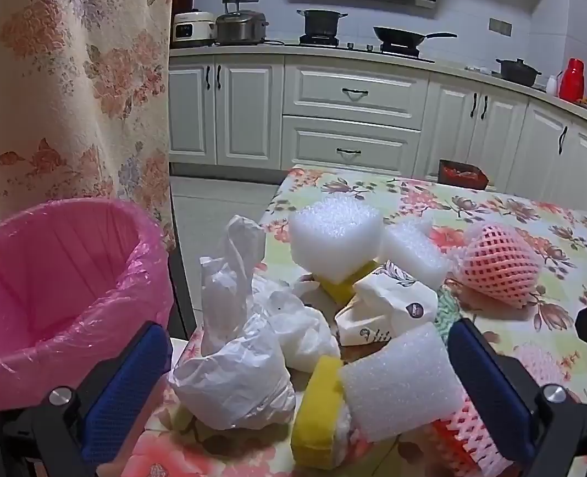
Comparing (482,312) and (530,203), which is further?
(530,203)

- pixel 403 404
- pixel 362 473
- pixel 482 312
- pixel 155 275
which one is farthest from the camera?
pixel 482 312

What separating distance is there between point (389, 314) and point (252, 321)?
11.0cm

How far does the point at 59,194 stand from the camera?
345mm

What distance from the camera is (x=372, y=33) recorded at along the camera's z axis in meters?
1.813

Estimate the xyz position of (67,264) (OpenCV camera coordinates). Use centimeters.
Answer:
(-27.8, 3.3, 35.0)

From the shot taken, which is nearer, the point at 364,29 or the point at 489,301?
the point at 489,301

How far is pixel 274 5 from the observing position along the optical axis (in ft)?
5.963

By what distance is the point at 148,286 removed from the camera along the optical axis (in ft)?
0.758

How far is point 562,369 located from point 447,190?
386 millimetres

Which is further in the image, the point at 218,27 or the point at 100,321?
the point at 218,27

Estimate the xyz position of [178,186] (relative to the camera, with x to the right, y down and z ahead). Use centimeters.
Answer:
(-67.7, -30.1, 189.8)

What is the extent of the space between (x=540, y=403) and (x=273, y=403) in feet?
0.547

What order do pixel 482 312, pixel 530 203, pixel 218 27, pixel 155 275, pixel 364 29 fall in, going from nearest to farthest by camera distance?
pixel 155 275, pixel 482 312, pixel 530 203, pixel 218 27, pixel 364 29

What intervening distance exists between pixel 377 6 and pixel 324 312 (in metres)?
2.127

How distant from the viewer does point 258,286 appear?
0.892 ft

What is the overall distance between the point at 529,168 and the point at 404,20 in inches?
46.62

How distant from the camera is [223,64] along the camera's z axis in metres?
1.592

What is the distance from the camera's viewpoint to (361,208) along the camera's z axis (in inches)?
12.16

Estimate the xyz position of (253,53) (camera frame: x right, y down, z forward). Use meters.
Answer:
(-0.214, -0.939, 1.540)

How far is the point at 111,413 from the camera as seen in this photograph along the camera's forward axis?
0.070 m

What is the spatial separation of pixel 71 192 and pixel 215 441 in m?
0.337

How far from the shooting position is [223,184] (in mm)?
1935
